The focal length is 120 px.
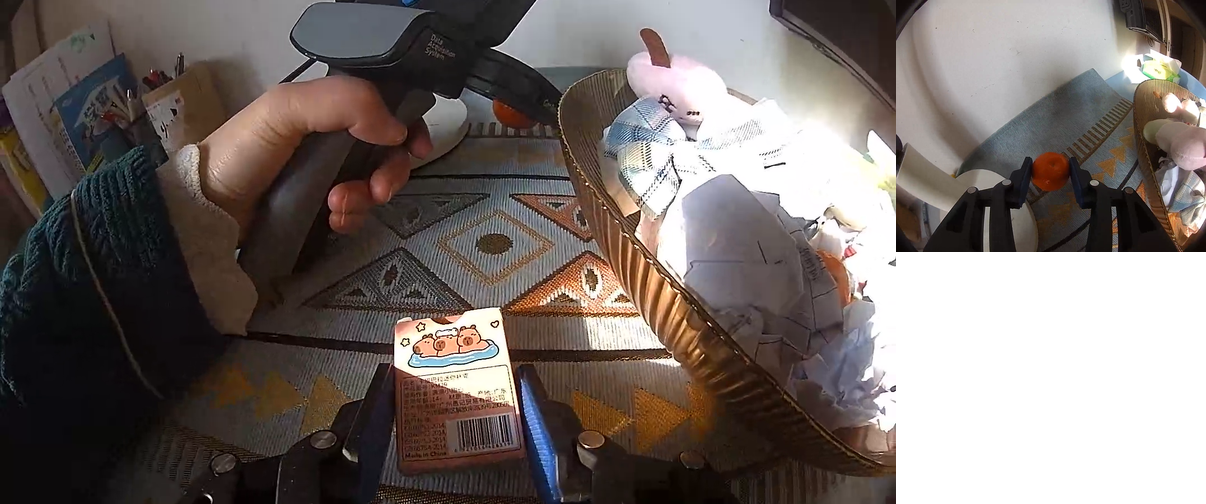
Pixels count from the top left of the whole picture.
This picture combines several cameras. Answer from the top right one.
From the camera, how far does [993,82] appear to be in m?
0.13

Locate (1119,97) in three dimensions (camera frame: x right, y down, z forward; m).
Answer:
(0.147, -0.067, 0.217)

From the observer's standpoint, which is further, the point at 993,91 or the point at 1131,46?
the point at 1131,46

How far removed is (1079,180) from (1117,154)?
93mm

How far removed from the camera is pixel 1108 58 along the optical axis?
0.25 meters

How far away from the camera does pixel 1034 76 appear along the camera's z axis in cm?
16.5

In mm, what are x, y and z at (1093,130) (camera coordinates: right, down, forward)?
(68, 1, 177)

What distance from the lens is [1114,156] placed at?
0.464ft

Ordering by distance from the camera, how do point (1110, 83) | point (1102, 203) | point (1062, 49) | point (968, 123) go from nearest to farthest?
point (1102, 203)
point (968, 123)
point (1062, 49)
point (1110, 83)

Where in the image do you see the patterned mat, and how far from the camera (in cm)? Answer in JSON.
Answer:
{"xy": [1051, 120], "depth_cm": 18.9}

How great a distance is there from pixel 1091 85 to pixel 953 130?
0.826 ft

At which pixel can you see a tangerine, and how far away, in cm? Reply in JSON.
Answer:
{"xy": [1050, 170], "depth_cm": 10.3}

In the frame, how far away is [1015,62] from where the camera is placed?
0.14 metres

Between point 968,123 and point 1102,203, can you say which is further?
point 968,123

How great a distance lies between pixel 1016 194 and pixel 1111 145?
0.458 feet

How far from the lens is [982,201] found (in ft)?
0.20

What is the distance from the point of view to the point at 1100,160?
143 mm

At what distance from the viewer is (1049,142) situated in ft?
0.57

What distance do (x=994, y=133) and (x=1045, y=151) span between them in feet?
0.28
